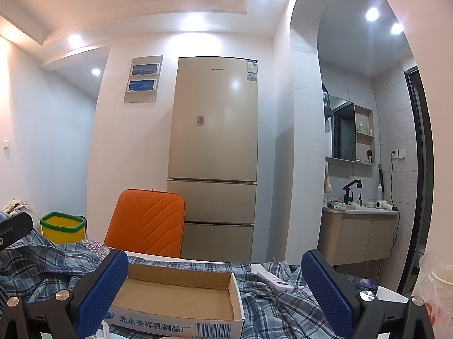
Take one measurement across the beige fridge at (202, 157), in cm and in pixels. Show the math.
True span ≈ 51.2 cm
Endpoints: (169, 156), (256, 161)
Span in the image = √((256 - 169)² + (161 - 156)²) = 87 px
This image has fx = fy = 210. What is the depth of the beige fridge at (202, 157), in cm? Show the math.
Depth = focal length · true span / span in the image = 210 · 51.2 / 87 = 123.6 cm
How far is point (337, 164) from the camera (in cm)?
169.4
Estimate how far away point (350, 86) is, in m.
1.68
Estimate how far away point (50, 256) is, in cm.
30.7
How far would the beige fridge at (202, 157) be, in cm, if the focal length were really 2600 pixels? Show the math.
Depth = focal length · true span / span in the image = 2600 · 51.2 / 87 = 1530.1 cm
